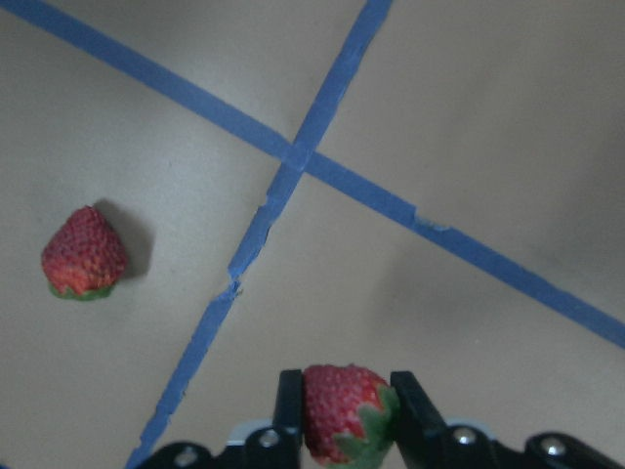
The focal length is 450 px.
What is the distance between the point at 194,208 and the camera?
19.8cm

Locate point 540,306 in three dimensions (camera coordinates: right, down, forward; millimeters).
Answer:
(99, 31, 199)

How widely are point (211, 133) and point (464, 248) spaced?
0.117 metres

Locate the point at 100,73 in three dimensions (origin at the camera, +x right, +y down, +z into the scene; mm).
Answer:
(-87, -66, 184)

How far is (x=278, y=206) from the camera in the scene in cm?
19.5

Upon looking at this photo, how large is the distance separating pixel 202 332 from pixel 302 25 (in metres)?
0.142

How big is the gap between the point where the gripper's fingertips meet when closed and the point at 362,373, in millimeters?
27

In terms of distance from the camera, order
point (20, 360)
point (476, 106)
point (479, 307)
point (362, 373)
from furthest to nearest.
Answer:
point (20, 360) → point (479, 307) → point (476, 106) → point (362, 373)

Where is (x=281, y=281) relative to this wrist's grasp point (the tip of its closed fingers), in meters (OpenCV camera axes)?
(-0.027, -0.037, 0.045)

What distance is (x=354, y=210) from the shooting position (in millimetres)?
193

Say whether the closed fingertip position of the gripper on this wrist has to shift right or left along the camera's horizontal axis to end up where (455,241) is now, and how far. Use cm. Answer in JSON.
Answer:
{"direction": "right", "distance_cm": 4.8}

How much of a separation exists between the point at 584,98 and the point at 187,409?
0.226 m

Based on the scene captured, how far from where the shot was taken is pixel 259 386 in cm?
22.2

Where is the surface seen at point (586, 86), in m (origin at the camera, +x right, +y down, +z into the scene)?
(0.103, -0.057, 0.171)

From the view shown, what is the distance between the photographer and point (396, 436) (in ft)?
0.464

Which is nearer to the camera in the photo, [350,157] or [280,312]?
[350,157]

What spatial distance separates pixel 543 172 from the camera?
18.2 centimetres

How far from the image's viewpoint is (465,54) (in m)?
0.171

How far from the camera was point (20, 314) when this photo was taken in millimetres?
221

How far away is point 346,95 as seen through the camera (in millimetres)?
179

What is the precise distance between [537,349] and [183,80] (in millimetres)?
193

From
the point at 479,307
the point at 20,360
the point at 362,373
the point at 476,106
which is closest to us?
the point at 362,373

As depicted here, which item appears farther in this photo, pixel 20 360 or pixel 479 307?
pixel 20 360

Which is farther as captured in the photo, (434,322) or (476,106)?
(434,322)

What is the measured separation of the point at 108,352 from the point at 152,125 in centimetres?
11.4

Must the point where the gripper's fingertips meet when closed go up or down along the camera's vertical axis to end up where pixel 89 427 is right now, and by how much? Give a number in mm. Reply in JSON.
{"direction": "down", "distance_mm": 43}

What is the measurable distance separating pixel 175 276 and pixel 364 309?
8.8cm
